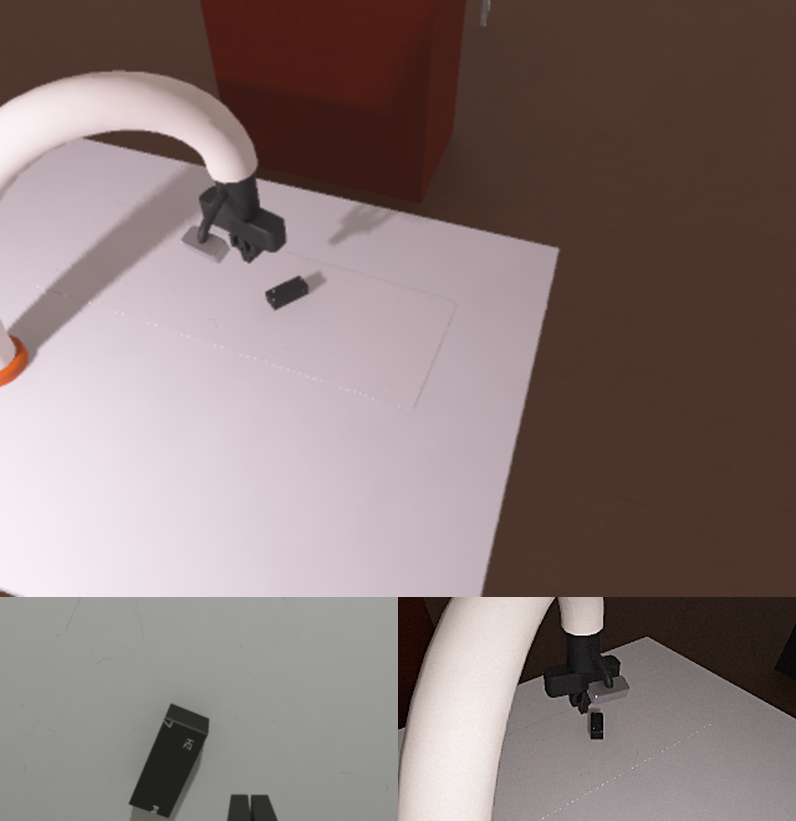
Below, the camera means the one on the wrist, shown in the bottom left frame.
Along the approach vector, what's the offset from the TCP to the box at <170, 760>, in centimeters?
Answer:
The axial distance from the jaws to the box at <170, 760> is 6.9 cm.
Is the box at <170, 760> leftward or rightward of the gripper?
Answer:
To bring the tool in line with the box at <170, 760>, nudge it left.
